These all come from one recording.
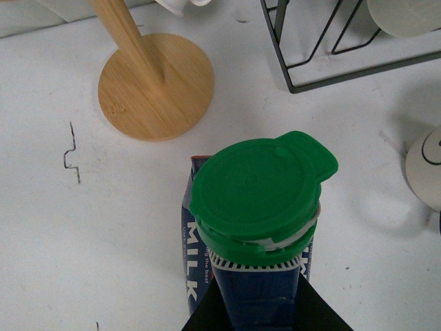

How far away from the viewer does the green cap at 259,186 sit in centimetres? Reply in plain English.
Estimated at 6.4 cm.

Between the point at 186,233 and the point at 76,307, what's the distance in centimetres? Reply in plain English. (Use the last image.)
I'd say 20.5 cm.

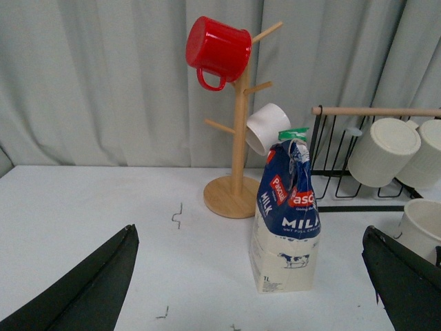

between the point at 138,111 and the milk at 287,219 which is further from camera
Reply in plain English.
Looks like the point at 138,111.

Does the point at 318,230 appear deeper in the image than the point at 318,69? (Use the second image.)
nope

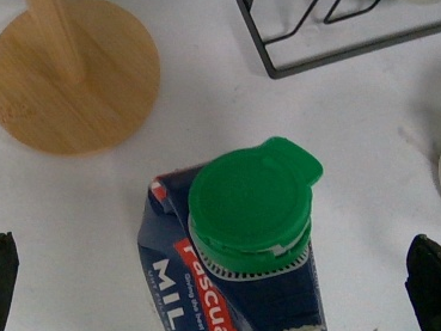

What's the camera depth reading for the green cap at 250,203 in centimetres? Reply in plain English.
Somewhere near 12.3 cm.

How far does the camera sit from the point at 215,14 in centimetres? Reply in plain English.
Somewhere near 37.2 cm.

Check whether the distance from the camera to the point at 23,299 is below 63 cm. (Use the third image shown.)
yep

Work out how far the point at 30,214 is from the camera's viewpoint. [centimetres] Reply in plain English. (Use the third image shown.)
Approximately 31.4 cm.

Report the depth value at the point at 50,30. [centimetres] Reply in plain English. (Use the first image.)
The camera is 33.3 cm from the point at 50,30.

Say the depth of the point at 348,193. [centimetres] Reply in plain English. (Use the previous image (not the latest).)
I'd estimate 55.7 cm.

